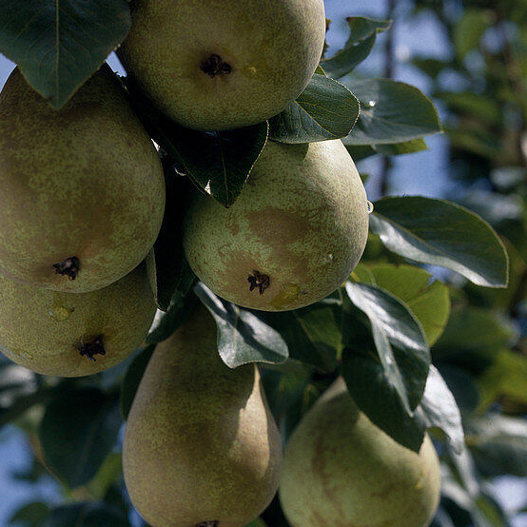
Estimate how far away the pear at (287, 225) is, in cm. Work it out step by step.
Edges: (183, 225), (368, 225)
Actual span ≈ 7.1 cm
Apparent span = 368 - 183 = 185 px
Focal length ≈ 1980 px
Depth = focal length * actual span / apparent span = 1980 * 7.1 / 185 = 76.0 cm
